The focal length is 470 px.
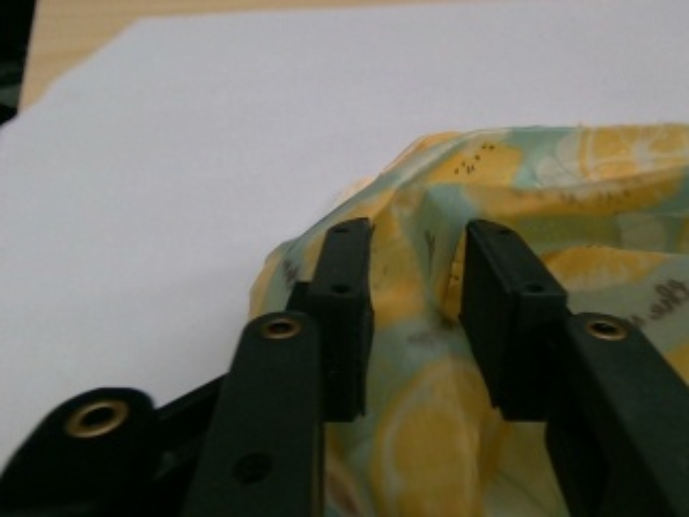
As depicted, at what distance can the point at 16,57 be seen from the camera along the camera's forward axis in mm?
1289

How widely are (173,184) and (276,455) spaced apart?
20.6cm

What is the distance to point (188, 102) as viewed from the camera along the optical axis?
27.4cm

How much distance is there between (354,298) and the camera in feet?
0.258

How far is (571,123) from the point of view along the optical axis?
0.283m

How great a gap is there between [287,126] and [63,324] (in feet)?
0.483

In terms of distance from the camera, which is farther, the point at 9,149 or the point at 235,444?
the point at 9,149

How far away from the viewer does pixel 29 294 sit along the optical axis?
0.642ft

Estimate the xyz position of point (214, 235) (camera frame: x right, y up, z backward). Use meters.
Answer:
(-0.058, 0.010, -0.218)

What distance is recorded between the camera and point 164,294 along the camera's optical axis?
198 mm

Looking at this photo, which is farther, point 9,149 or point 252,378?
point 9,149

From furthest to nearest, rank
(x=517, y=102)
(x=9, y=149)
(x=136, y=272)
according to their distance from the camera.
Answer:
1. (x=517, y=102)
2. (x=9, y=149)
3. (x=136, y=272)

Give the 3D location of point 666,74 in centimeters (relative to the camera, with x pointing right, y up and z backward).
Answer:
(24.2, 13.9, -32.8)

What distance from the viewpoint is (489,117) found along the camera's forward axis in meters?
0.282

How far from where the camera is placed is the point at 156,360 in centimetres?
18.1

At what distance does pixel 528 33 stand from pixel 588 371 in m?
0.363

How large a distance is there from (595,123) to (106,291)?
288 millimetres

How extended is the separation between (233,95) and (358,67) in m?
0.083

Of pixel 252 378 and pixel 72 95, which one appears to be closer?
pixel 252 378

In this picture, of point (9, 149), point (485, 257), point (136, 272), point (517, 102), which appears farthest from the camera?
point (517, 102)

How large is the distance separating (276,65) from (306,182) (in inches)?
4.20

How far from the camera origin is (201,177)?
0.239 m

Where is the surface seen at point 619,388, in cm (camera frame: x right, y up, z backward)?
(3.6, -1.7, -5.8)
